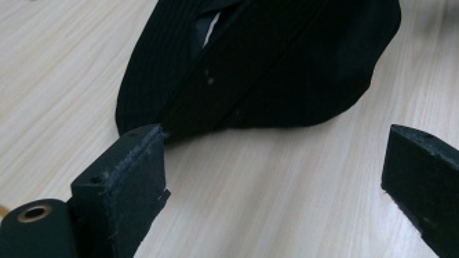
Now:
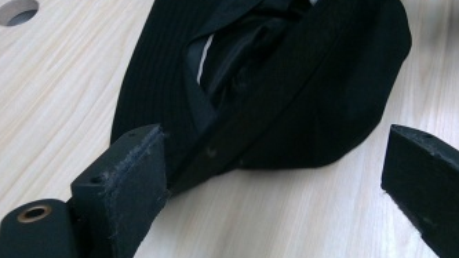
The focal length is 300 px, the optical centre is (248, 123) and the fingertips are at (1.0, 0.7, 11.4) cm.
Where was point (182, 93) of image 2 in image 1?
[188, 59]
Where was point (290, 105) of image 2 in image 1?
[284, 58]
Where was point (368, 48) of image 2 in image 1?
[360, 20]
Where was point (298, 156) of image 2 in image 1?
[290, 110]
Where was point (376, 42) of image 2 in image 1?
[368, 14]
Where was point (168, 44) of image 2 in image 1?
[178, 20]
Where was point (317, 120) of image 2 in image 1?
[309, 77]
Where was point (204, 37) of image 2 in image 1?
[212, 13]
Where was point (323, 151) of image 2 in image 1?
[313, 107]
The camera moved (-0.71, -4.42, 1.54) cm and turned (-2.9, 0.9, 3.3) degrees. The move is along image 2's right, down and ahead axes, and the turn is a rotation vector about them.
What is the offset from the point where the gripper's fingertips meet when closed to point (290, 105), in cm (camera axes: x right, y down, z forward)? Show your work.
In image 1: (284, 58)
Lens distortion: small
With the camera's turn undone = (284, 58) rotated by (2.9, -0.9, -3.3) degrees = (275, 40)
Parallax in y = 40 − 105 = -65 px
Pixels from centre = 40 − 123 = -83 px
Depth = (focal length × move down − pixels from centre × move ahead) ÷ parallax = (300 × (-4.42) − (-83) × 1.54) ÷ (-65) = (-1326 − (-127.82)) ÷ (-65) = -1198.18 ÷ (-65) = 18.4 cm
Right of the camera = (x − centre x) × depth ÷ focal length = (290 − 248) × 18.4 ÷ 300 = 2.6 cm
Down from the camera = (y − centre y) × depth ÷ focal length = (105 − 123) × 18.4 ÷ 300 = -1.1 cm
From the fingertips = (right, down, depth) − fingertips = (2.6, -1.1, 18.4) − (1.0, 0.7, 11.4) = (1.6, -1.8, 7.0) cm
Between the fingers? no
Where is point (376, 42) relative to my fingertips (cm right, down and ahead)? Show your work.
In image 1: (368, 14)
Lens distortion: small
With the camera's turn undone = (368, 14) rotated by (2.9, -0.9, -3.3) degrees = (358, -10)
Parallax in y = -10 − 42 = -52 px
Pixels from centre = -10 − 123 = -133 px
Depth = (focal length × move down − pixels from centre × move ahead) ÷ parallax = (300 × (-4.42) − (-133) × 1.54) ÷ (-52) = (-1326 − (-204.82)) ÷ (-52) = -1121.18 ÷ (-52) = 21.6 cm
Right of the camera = (x − centre x) × depth ÷ focal length = (376 − 248) × 21.6 ÷ 300 = 9.2 cm
Down from the camera = (y − centre y) × depth ÷ focal length = (42 − 123) × 21.6 ÷ 300 = -5.8 cm
From the fingertips = (right, down, depth) − fingertips = (9.2, -5.8, 21.6) − (1.0, 0.7, 11.4) = (8.2, -6.5, 10.2) cm
Between the fingers? no
